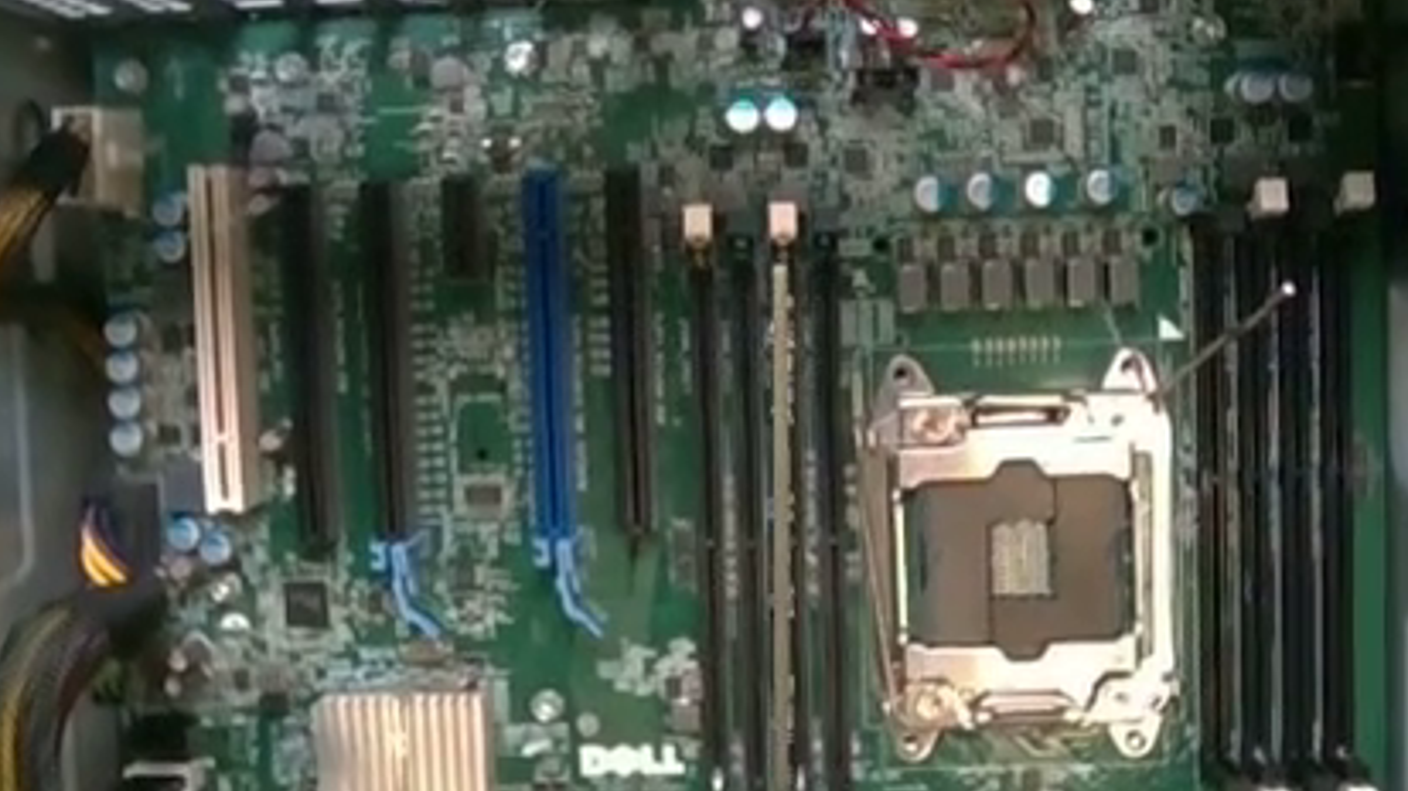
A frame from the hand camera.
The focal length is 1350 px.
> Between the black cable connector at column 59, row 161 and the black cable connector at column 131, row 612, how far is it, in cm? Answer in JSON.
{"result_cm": 10}
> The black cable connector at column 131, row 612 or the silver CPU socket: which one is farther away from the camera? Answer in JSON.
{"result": "silver CPU socket"}
